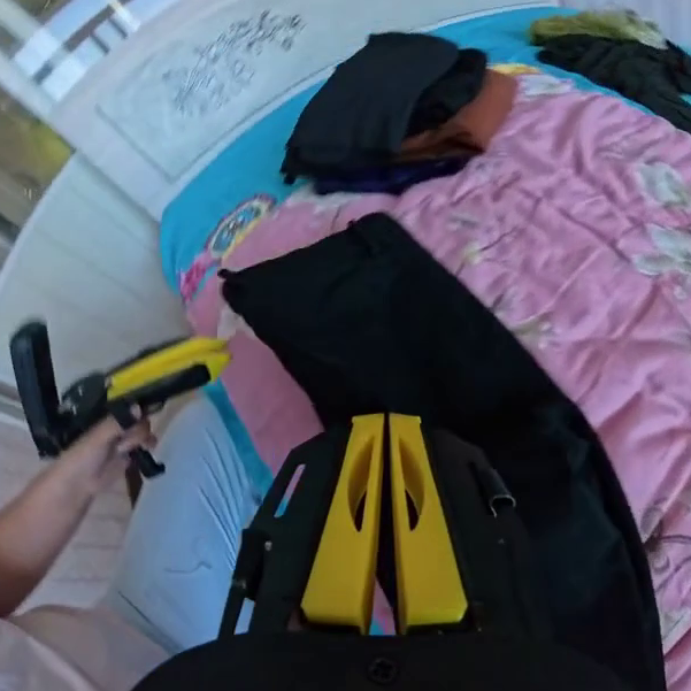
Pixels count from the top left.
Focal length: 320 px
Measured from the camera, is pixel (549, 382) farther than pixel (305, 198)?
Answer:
No.
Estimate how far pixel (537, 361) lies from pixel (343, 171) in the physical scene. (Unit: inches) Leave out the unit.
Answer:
13.9
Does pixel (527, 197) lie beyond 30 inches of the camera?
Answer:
No.
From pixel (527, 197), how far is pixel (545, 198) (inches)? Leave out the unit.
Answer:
0.8
